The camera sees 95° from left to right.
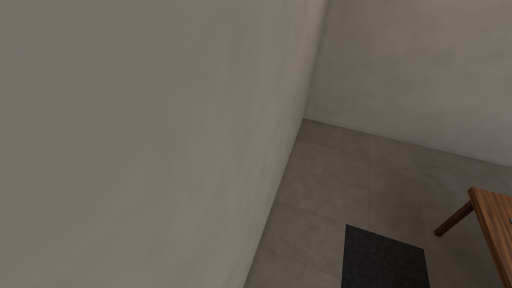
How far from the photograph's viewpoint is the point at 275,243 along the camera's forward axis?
246.7 cm

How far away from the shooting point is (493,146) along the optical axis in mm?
3332

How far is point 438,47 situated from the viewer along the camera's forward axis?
9.245 ft

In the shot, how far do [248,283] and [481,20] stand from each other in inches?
143.19

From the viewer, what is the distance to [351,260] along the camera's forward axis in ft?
7.770

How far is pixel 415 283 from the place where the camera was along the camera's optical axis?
7.342 feet

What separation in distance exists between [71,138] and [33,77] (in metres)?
0.070

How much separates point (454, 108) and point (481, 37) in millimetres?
918

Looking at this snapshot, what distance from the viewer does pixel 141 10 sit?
295mm

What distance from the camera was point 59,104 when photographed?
0.232 m

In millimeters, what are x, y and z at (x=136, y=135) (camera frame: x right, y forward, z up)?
(-174, 344, 12)

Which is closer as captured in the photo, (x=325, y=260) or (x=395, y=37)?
(x=325, y=260)

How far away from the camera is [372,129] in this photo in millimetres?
3798

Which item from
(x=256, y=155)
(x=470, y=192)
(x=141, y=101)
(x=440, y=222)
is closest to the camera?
(x=141, y=101)

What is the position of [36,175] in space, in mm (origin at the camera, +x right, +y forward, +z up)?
(-213, 229, -31)

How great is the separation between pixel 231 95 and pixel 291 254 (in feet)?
7.163

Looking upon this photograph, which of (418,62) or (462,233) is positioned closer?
(462,233)

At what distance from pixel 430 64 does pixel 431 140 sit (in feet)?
4.033

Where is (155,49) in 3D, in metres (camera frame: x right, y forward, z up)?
(-0.143, 0.336, 0.135)

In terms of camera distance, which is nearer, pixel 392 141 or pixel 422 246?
pixel 422 246

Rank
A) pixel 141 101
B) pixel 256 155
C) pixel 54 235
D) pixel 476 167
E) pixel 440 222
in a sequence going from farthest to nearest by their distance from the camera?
pixel 476 167
pixel 440 222
pixel 256 155
pixel 141 101
pixel 54 235

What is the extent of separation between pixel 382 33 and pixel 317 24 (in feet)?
3.685

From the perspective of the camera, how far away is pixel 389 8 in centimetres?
273.9
